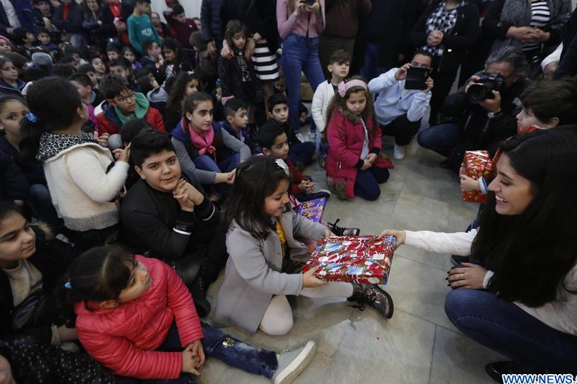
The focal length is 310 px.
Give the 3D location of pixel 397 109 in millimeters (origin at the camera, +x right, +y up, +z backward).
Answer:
(1111, 843, -3104)

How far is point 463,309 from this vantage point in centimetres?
136

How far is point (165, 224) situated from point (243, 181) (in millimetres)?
634

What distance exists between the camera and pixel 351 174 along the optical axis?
2.63 metres

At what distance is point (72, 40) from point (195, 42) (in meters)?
2.37

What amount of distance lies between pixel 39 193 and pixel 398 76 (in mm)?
3012

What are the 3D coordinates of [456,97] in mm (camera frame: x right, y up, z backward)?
(1511, 852, -2727)

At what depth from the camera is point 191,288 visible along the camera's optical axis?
181 cm

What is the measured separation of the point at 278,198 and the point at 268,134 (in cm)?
107

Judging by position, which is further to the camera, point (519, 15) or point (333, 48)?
point (333, 48)

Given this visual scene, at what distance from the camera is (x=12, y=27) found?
16.2ft

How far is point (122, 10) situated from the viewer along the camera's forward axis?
477 cm

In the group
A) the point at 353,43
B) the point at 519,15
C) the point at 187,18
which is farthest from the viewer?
the point at 187,18

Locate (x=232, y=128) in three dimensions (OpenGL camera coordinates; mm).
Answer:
(-510, 579, -2812)

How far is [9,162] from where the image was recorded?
1.85 m

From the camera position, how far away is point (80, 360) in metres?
1.18

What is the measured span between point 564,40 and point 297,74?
213 centimetres

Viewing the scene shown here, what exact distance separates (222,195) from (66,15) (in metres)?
5.01

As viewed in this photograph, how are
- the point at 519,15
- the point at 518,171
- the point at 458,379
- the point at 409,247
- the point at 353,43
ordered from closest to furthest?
the point at 518,171 → the point at 458,379 → the point at 409,247 → the point at 519,15 → the point at 353,43

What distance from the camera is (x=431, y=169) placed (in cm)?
303

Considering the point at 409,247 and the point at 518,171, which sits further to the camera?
the point at 409,247

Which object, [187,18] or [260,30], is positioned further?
[187,18]

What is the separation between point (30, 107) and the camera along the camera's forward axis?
1588 mm
